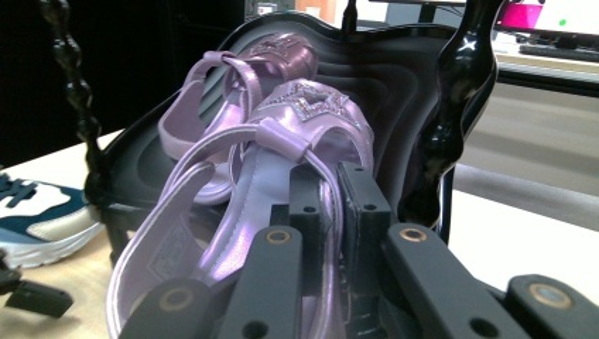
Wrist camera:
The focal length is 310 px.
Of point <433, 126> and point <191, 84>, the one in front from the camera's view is point <433, 126>.
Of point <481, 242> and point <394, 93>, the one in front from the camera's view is point <394, 93>.
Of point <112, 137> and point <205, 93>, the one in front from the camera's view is point <205, 93>.
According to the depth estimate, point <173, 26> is 150.4 centimetres from the camera.
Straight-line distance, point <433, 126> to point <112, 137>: 59.0 centimetres.
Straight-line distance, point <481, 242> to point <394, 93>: 22.7 centimetres.
